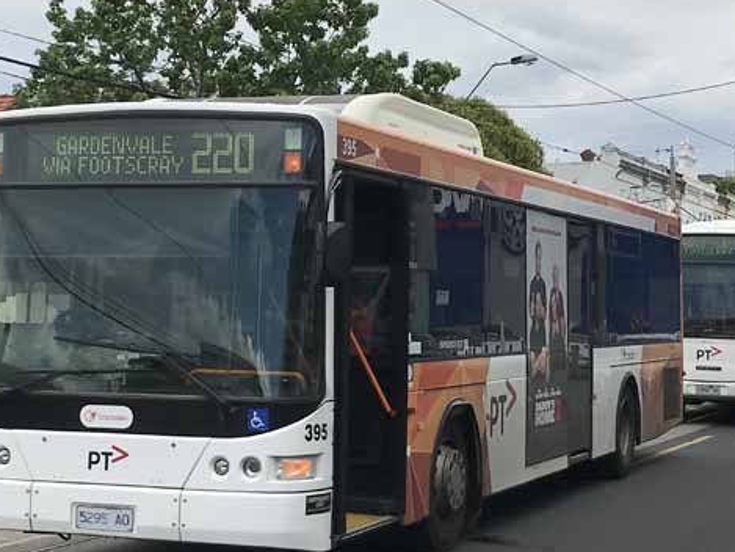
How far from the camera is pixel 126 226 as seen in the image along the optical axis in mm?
8158

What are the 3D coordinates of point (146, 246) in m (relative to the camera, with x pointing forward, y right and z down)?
(8.09, -1.34, -0.18)

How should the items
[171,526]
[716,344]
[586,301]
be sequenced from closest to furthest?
[171,526]
[586,301]
[716,344]

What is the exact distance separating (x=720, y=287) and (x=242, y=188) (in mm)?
14691

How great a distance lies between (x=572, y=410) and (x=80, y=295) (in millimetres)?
6186

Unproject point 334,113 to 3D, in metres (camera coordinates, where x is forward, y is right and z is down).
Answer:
(8.33, -0.21, -1.01)

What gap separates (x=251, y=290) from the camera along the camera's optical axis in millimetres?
7910

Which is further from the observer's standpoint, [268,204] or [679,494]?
[679,494]

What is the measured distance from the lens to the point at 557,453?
12500 mm

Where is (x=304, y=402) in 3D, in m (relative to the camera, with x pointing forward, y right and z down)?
(7.81, -0.37, 0.74)

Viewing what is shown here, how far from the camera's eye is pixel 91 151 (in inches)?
328

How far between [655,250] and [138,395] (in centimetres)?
943

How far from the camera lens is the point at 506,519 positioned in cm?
1195

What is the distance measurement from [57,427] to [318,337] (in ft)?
5.51

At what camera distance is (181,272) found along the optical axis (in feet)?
26.2

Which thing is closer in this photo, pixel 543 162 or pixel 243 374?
pixel 243 374

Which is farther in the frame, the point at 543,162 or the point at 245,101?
the point at 543,162

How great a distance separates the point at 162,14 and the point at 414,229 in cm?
2125

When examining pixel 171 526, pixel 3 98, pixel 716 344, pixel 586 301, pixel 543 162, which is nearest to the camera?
pixel 171 526

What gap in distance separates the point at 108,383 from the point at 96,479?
1.87ft

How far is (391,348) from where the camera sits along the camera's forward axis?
9192 millimetres

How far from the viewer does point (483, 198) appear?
10.7 metres

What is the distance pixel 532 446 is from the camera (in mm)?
11696
